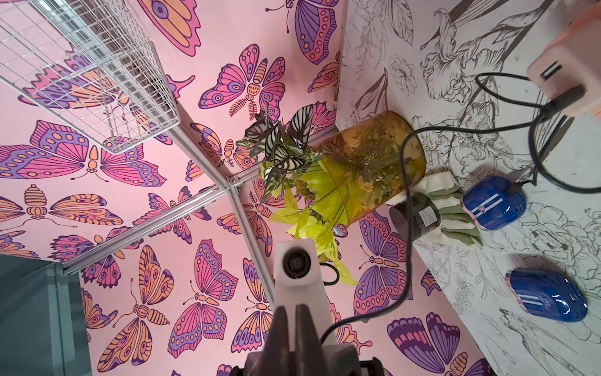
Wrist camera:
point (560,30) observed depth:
20.8 cm
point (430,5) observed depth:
30.3 cm
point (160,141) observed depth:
56.8 cm
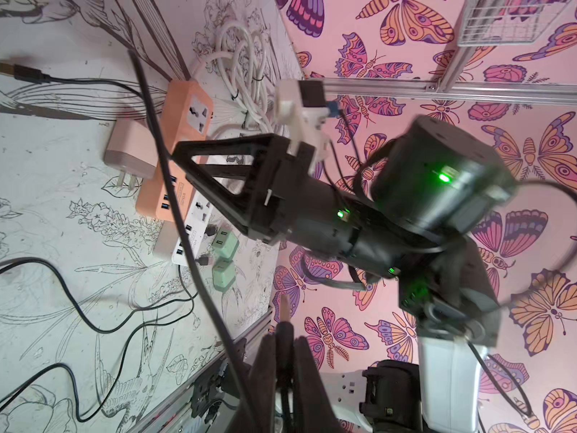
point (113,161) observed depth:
23.2 cm
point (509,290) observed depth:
65.3 cm
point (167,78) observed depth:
28.5 cm
